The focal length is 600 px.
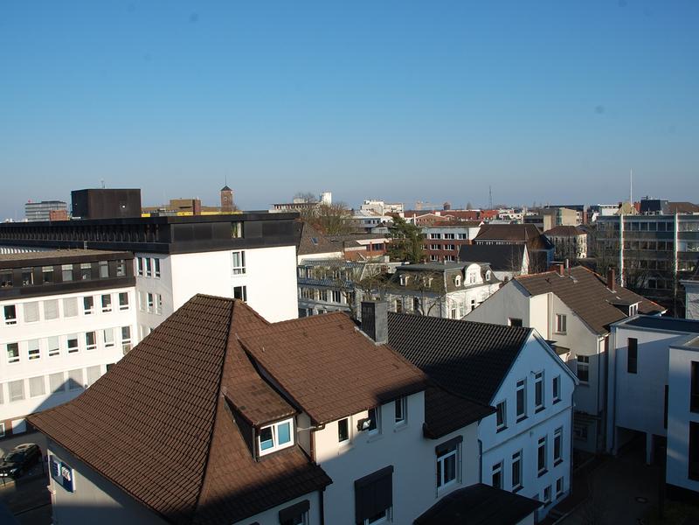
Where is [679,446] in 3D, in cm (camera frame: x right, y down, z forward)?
(1219, 680, 2231)

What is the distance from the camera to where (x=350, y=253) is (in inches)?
2522

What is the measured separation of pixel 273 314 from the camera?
3519cm

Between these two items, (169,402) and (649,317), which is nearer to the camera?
(169,402)

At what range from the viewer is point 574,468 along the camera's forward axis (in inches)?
1013

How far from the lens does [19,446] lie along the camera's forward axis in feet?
92.8

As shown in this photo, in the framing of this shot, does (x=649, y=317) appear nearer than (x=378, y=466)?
No

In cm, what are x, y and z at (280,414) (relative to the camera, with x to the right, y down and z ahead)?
(-134, 293, 1166)

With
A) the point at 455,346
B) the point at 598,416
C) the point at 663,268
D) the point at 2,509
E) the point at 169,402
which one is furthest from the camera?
the point at 663,268

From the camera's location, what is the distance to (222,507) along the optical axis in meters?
10.3

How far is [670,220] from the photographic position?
60.8 m

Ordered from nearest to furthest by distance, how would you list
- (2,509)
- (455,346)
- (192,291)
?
1. (2,509)
2. (455,346)
3. (192,291)

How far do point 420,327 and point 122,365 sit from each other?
10.8 metres

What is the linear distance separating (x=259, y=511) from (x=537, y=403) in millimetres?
12340

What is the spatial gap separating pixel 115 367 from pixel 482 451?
34.0ft

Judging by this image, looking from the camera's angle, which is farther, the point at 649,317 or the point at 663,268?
the point at 663,268

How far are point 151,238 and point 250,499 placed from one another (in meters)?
24.1

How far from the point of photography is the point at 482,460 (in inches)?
692

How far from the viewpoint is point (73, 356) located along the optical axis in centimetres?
3114

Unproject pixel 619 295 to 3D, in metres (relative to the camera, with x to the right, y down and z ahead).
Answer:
(14.42, 1.75, 32.19)

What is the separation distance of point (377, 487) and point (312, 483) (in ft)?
7.75

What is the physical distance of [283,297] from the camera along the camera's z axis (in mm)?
35625

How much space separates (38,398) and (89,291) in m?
5.85
